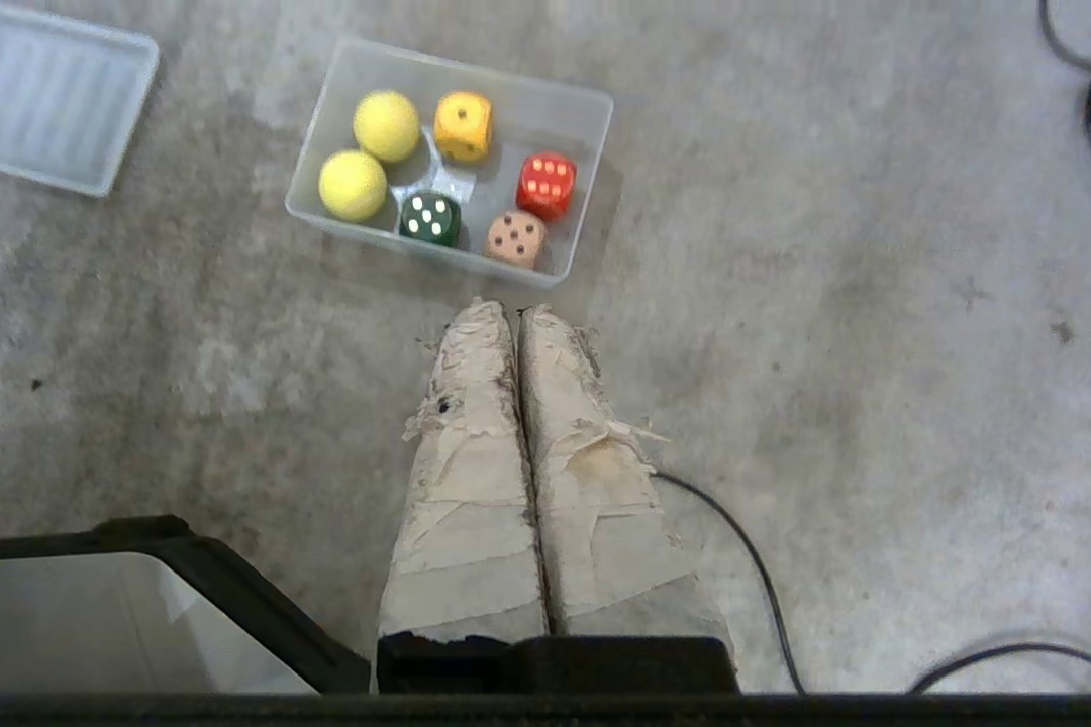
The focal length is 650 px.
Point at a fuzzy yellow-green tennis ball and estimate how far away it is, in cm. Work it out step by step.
Pixel: (385, 124)
Opposite edges: (386, 91), (386, 162)
Span in the image = 162 - 91 = 71 px
Real span ~ 6.5 cm
Depth = focal length * real span / span in the image = 650 * 6.5 / 71 = 59.5 cm
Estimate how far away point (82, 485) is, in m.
0.651
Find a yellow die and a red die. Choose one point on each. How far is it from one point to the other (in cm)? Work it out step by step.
Yellow die: pixel (461, 127), depth ~ 60.7 cm
Red die: pixel (547, 183), depth ~ 59.4 cm
Difference across the image ~ 9.6 cm
Depth difference = 60.7 - 59.4 = 1.3 cm
Straight-line distance = sqrt(difference across the image**2 + depth difference**2) = sqrt(9.6**2 + 1.3**2) = 9.7 cm
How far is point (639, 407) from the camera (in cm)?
61.2
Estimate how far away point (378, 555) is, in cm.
61.8
